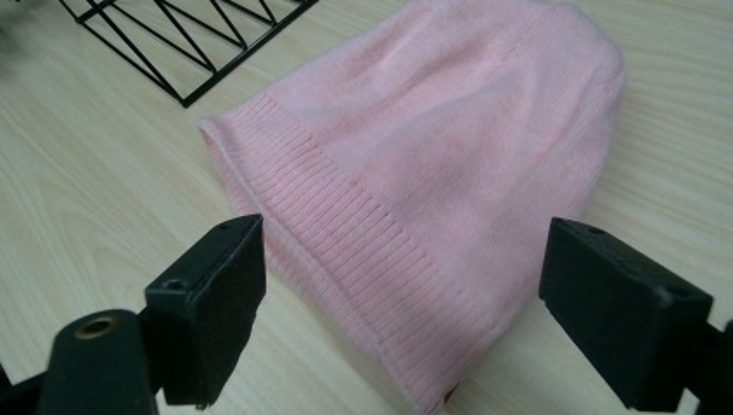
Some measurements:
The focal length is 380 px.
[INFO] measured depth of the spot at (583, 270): 3in.
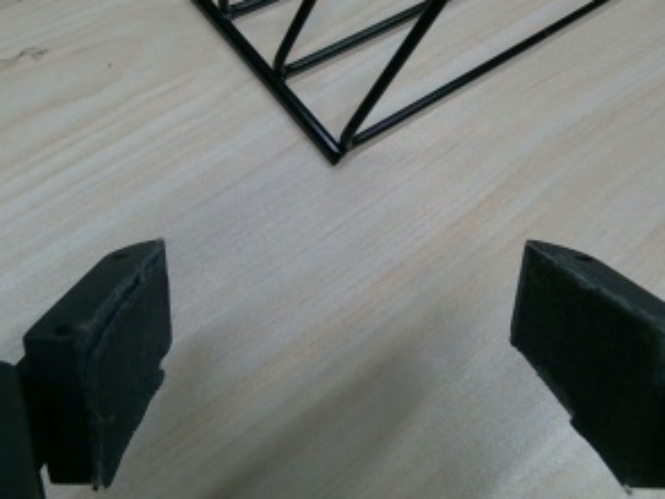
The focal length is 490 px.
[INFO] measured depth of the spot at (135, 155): 5in.
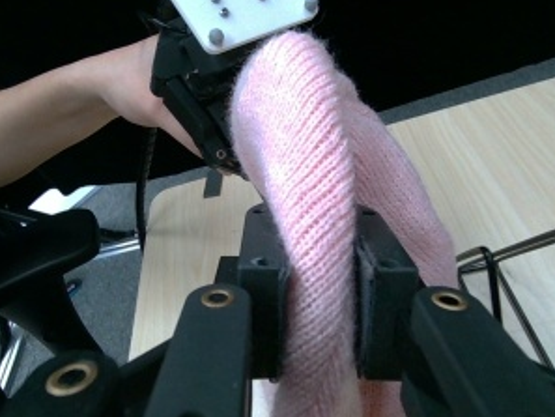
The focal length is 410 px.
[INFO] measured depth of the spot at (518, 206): 15in.
